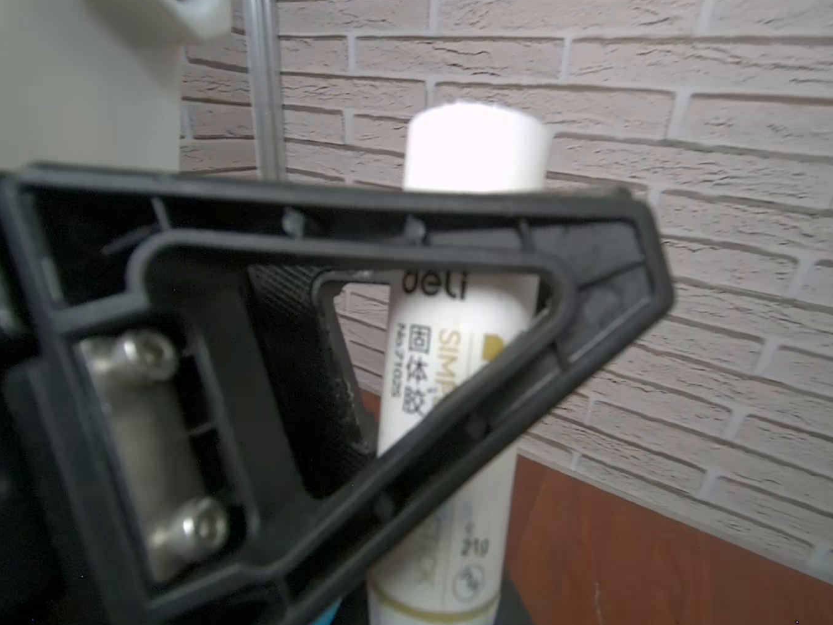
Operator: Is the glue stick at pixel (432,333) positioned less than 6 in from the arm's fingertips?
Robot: Yes
